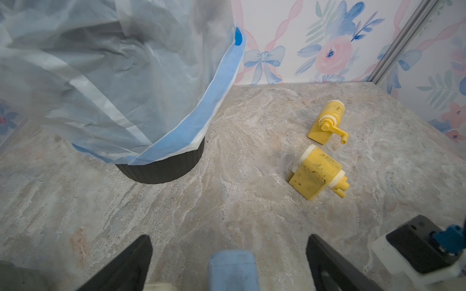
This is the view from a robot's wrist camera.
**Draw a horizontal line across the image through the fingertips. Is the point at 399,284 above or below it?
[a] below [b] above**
[a]

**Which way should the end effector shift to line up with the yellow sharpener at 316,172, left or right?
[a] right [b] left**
[a]

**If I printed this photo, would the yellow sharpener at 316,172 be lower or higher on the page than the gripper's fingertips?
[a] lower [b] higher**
[b]

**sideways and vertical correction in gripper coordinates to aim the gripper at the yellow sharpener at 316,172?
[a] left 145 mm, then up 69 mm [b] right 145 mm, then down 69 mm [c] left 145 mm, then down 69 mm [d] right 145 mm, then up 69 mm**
[b]

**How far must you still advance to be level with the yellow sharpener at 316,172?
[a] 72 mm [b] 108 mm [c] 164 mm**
[c]

